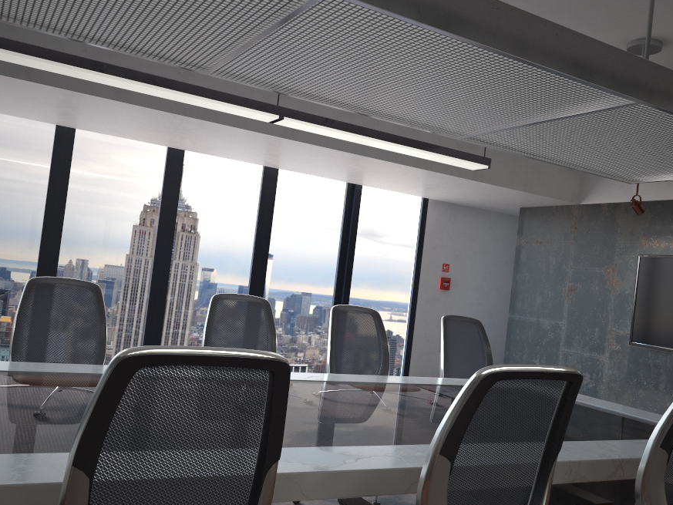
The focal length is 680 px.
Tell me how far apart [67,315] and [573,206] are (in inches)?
241

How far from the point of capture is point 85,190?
23.8 feet

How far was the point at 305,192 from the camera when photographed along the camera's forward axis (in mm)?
8451

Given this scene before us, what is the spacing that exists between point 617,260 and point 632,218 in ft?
1.58

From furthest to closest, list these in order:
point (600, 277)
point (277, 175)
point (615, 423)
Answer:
point (277, 175) > point (600, 277) > point (615, 423)

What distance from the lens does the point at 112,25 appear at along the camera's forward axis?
2.99 metres

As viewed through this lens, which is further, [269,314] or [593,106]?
[269,314]

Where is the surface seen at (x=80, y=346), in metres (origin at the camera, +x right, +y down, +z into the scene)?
(-1.41, 0.52, 3.80)

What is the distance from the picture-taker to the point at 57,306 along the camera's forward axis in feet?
12.4

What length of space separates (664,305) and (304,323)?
4.09 metres

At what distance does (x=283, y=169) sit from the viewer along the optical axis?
316 inches

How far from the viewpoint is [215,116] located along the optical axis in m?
5.88

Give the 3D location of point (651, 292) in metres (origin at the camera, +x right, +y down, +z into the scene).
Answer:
(3.19, 0.41, 6.85)

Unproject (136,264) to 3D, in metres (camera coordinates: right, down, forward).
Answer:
(-2.17, 0.13, 7.51)

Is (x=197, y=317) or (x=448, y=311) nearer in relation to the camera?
(x=197, y=317)

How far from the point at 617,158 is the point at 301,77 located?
220cm

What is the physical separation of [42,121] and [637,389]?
6.59 metres

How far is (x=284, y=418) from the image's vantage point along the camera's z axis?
1603mm

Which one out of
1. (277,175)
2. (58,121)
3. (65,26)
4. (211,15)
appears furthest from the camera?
(277,175)

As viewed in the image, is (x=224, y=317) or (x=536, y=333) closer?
(x=224, y=317)

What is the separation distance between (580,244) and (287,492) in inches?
261

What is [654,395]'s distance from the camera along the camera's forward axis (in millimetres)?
6809

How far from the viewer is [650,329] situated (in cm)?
681
